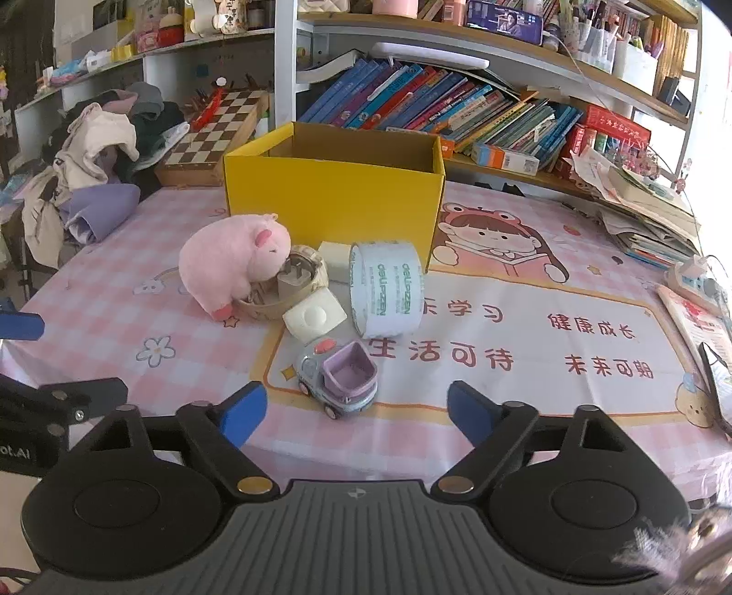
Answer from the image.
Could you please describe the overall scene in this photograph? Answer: The photograph shows a desk with a pink and white patterned covering, on which several small objects are gathered in front of an open container. Shelves filled with books and other items stand behind the desk, and clothing is piled to the left. Dark gripper parts extend into the view from the bottom edge.
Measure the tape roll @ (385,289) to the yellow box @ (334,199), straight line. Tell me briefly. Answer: The distance is about 5.5 inches.
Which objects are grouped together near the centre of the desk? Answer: The group includes a pink plush toy, a beige ring-shaped roll, a white roll with printed lettering, pale blocks, a small toy car carrying a purple piece, and a yellow box.
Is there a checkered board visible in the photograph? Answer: Yes, a checkered board is visible on the left side.
